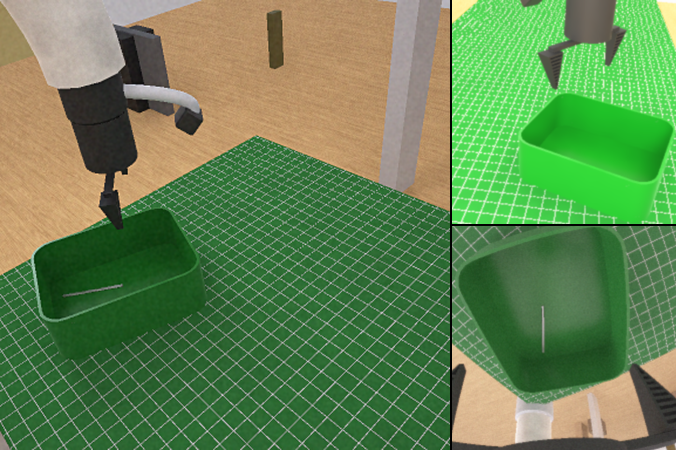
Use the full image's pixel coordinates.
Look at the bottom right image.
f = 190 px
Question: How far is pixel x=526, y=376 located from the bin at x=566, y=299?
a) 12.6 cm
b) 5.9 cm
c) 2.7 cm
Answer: a) 12.6 cm

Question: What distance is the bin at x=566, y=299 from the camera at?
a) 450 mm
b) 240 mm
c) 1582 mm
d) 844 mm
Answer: b) 240 mm

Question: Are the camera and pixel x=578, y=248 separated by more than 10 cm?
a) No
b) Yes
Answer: b) Yes

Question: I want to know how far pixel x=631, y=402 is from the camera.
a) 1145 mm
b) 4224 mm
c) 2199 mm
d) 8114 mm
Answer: c) 2199 mm

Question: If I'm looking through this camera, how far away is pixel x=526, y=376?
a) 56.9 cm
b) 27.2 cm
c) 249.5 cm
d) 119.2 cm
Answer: b) 27.2 cm

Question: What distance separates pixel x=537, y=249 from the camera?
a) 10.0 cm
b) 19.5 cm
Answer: b) 19.5 cm

